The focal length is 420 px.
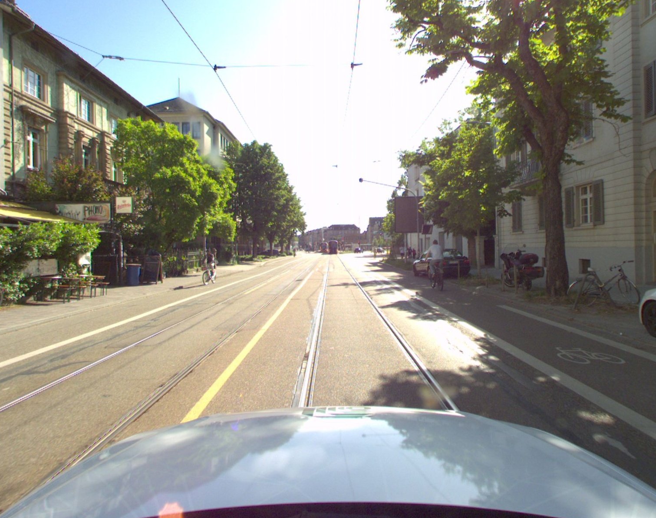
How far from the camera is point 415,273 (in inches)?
930

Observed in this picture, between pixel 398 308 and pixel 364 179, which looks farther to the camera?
pixel 364 179

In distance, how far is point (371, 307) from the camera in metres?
10.7

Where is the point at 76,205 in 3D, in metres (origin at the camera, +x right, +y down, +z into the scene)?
(-11.79, -2.46, 19.70)

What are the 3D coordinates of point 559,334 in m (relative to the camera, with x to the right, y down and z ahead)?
(3.90, 1.25, 7.12)

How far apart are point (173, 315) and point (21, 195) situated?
51.1 ft

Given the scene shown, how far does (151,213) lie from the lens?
2383 cm

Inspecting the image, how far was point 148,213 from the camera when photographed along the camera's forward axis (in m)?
24.0

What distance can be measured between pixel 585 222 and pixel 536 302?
27.3ft

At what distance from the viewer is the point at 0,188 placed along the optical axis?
1988 cm

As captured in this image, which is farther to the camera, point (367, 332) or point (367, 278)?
point (367, 278)

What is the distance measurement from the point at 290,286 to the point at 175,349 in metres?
10.7

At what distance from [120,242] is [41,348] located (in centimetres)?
1447

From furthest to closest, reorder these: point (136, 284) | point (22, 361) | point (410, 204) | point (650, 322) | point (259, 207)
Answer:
1. point (259, 207)
2. point (410, 204)
3. point (136, 284)
4. point (650, 322)
5. point (22, 361)

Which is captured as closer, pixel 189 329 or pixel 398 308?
pixel 189 329

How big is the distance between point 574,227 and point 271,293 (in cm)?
1276

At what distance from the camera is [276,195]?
51.9 metres

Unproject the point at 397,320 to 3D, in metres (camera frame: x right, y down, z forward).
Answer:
(1.42, 1.25, 8.73)

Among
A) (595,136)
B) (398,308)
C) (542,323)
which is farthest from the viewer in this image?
(595,136)

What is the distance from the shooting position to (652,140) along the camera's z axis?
13357 millimetres

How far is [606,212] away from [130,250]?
69.1 ft

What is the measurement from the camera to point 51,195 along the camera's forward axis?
20.1 metres

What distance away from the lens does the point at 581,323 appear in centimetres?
804
